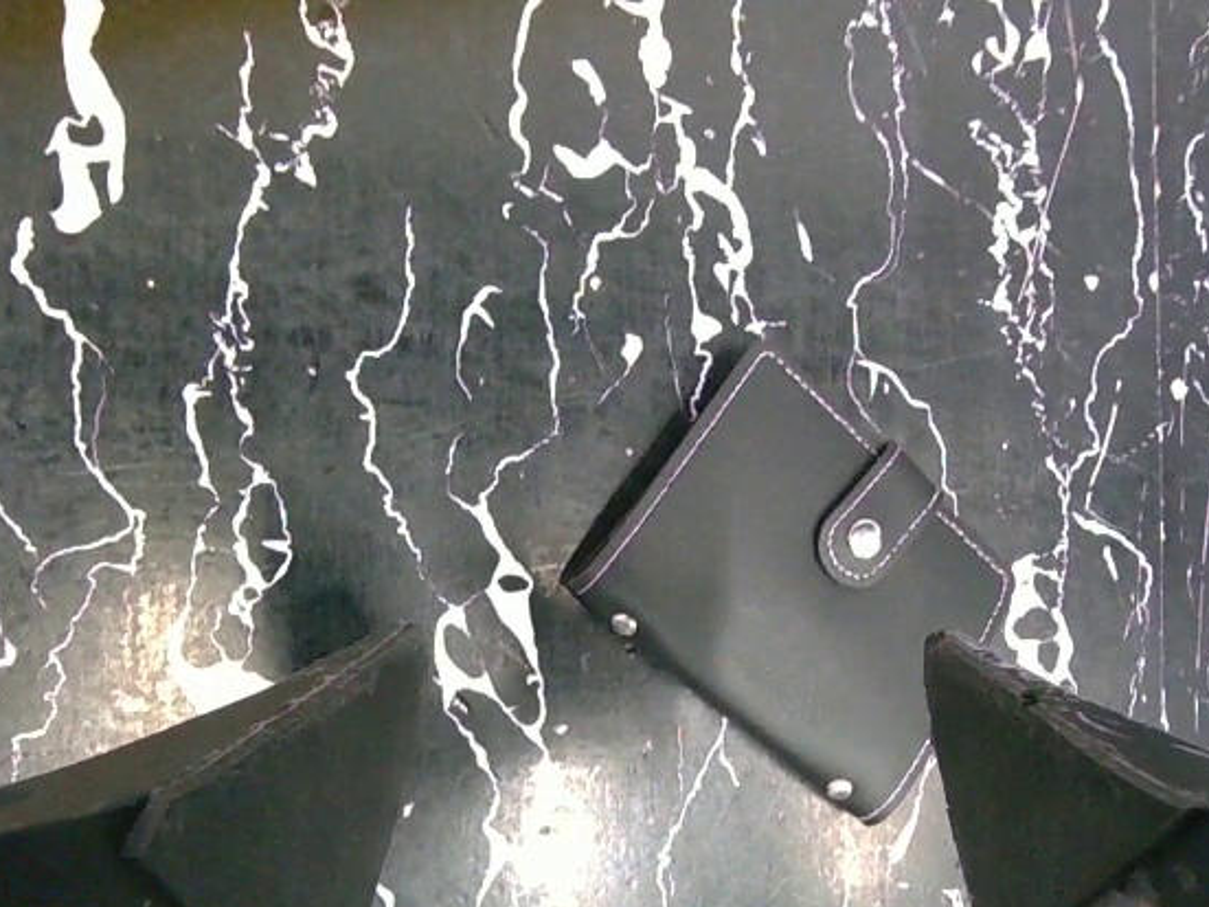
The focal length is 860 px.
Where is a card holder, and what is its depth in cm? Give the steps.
Location: (788, 561)
Edge pixels: (713, 704), (907, 455)
Apparent size = √((907 - 713)² + (704 - 455)²) = 316 px
Actual size ≈ 8.3 cm
Depth = focal length · actual size / apparent size = 860 · 8.3 / 316 = 22.6 cm
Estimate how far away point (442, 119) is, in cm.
20.1
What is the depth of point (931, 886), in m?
0.245
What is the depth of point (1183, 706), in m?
0.280
